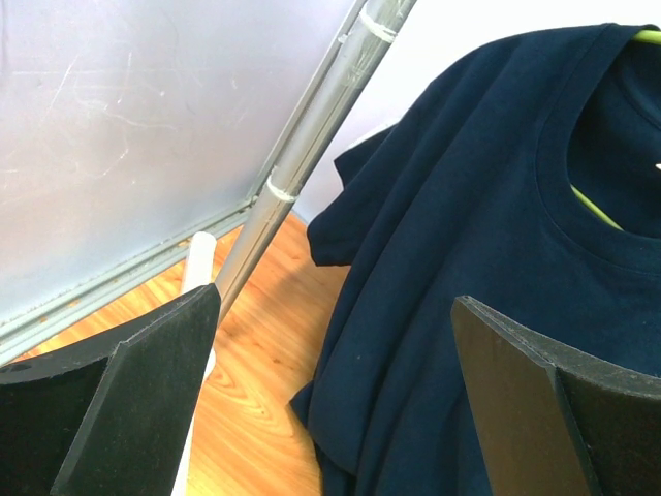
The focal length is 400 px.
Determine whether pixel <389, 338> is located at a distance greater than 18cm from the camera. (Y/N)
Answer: Y
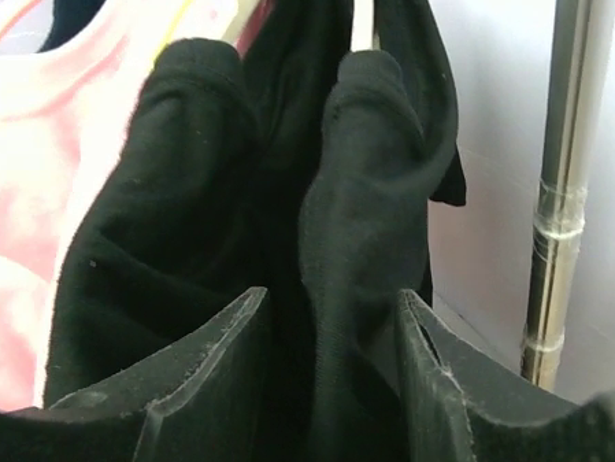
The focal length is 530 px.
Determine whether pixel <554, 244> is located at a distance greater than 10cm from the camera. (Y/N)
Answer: Y
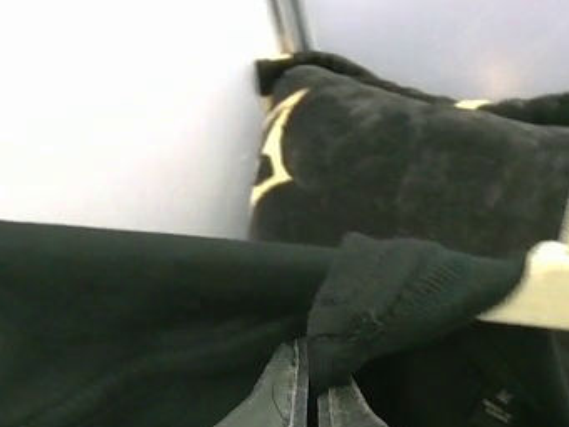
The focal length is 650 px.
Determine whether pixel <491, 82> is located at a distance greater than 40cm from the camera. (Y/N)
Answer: Y
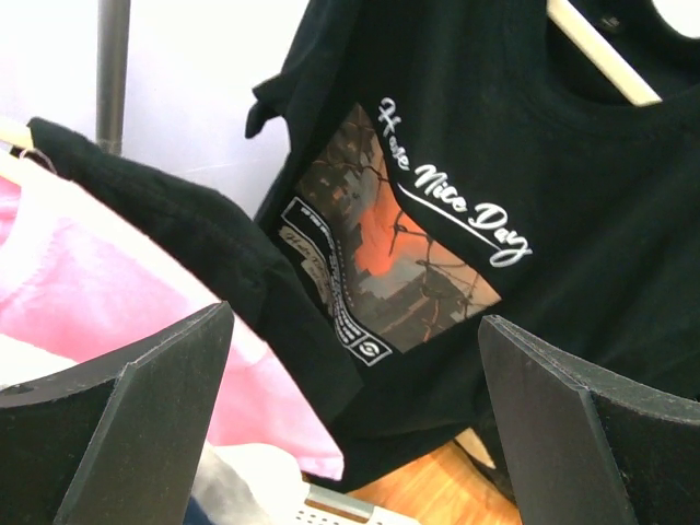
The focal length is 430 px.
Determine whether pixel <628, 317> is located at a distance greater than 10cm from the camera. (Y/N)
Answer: Y
